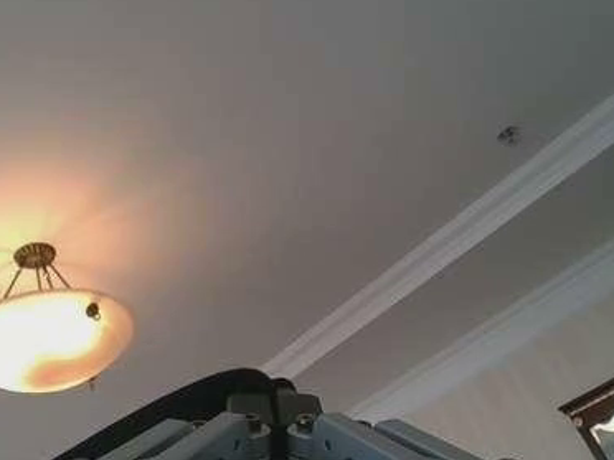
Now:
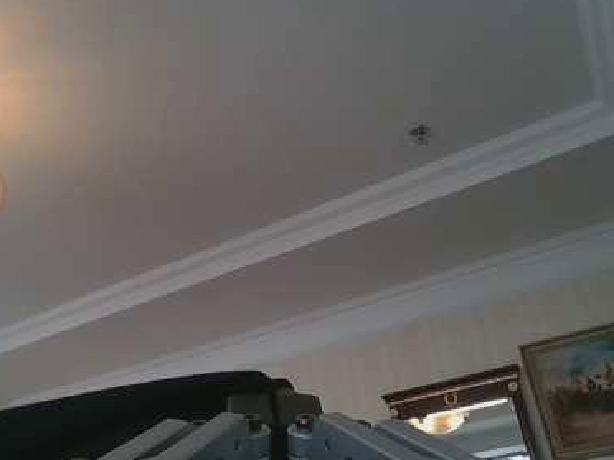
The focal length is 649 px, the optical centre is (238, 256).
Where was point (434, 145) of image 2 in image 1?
[527, 141]
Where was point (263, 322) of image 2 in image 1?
[409, 367]
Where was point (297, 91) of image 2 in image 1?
[375, 137]
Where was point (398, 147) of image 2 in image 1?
[491, 155]
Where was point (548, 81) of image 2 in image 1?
out of view
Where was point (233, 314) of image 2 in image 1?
[377, 367]
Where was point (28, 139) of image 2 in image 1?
[141, 264]
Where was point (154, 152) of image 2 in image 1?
[257, 238]
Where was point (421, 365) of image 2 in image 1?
[591, 363]
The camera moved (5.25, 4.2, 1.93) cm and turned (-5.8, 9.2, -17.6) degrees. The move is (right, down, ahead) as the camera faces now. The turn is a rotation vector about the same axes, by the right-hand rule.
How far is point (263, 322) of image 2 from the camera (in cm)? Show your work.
Match in image 1: (409, 367)
Lens distortion: small
With the camera's turn undone = (409, 367) rotated by (5.8, -9.2, 17.6) degrees = (271, 328)
Shift in x = 271 − 263 = 8 px, too small to triangulate
Depth by eye ≈ 408.6 cm
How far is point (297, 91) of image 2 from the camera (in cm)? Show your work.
Match in image 1: (375, 137)
Lens distortion: small
With the camera's turn undone = (375, 137) rotated by (5.8, -9.2, 17.6) degrees = (311, 104)
Shift in x = 311 − 297 = 14 px
Pixels from centre = 311 − 238 = 73 px
Depth = (focal length × move right − pixels from centre × move ahead) / shift = (649 × 5.25 − 73 × 1.93) / 14 = (3407.25 − 140.89) / 14 = 3266.36 / 14 = 233.3 cm
